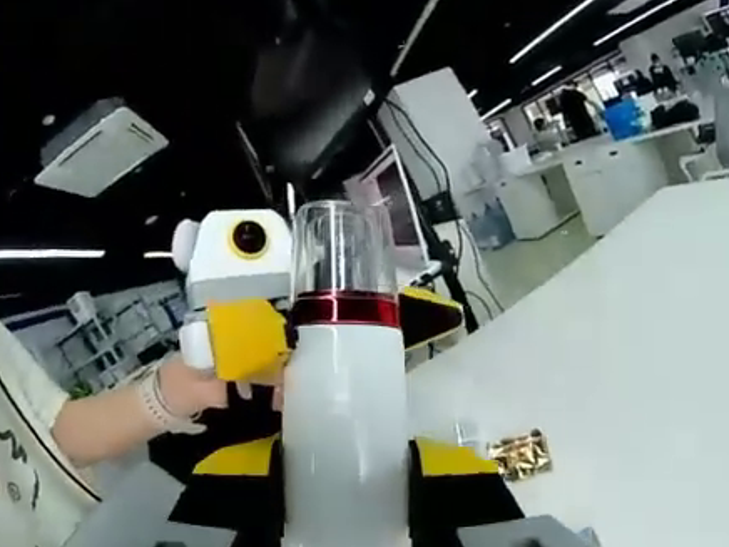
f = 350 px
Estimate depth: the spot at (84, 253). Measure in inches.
about 137.3 inches
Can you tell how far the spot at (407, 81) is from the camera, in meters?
about 4.293 meters
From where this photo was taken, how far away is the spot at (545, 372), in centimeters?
about 40.3 centimeters
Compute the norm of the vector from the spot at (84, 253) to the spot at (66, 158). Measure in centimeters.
about 227.9 centimeters
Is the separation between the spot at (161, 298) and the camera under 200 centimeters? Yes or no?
no
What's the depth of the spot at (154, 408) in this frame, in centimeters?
about 24.8 centimeters
